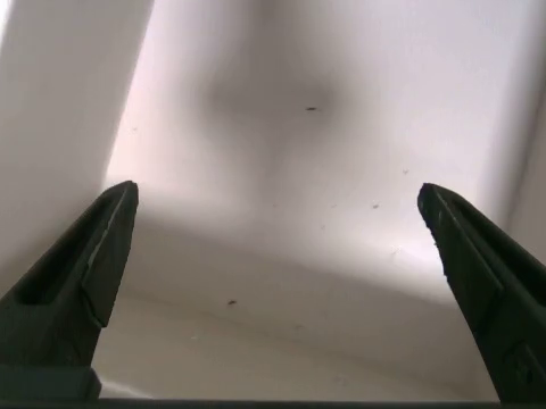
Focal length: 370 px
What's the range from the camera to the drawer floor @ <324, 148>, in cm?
30.5 centimeters
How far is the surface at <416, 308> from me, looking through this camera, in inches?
11.8 inches
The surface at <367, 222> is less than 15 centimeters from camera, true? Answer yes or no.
no
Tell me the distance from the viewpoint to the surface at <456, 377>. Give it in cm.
29.4 centimeters
